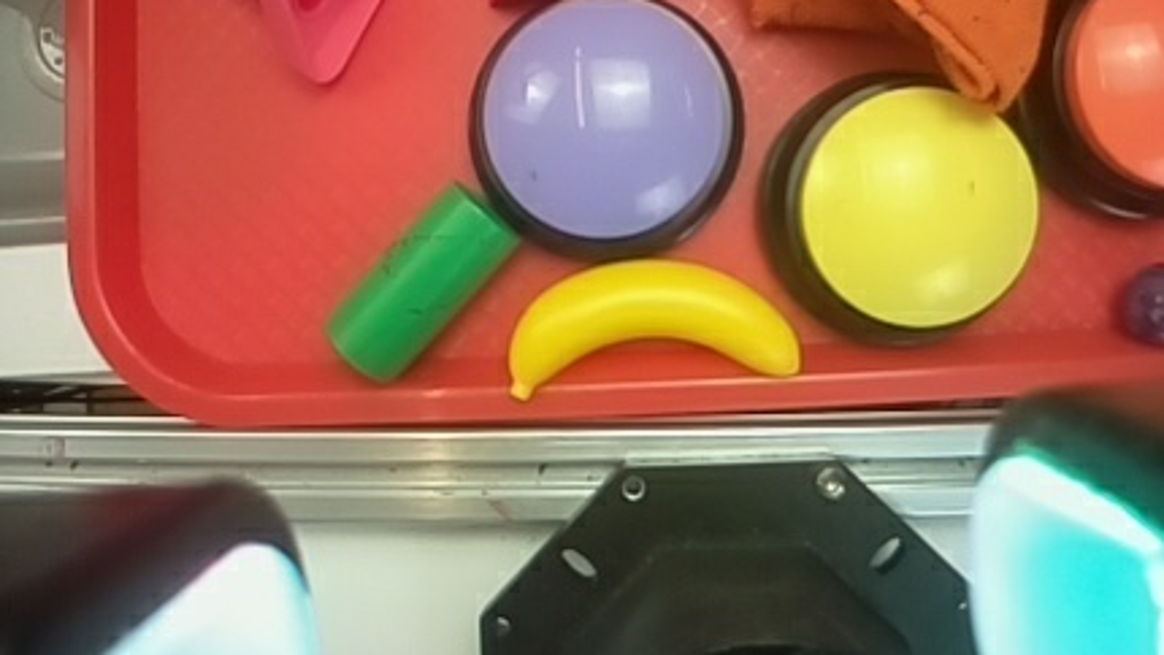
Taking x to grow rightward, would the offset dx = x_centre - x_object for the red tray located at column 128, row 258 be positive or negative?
positive

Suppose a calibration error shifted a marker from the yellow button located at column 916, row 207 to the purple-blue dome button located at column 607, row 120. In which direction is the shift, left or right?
left

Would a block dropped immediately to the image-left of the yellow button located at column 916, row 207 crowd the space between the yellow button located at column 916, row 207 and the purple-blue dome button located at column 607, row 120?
yes

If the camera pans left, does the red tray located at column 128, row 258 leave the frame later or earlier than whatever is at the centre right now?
later

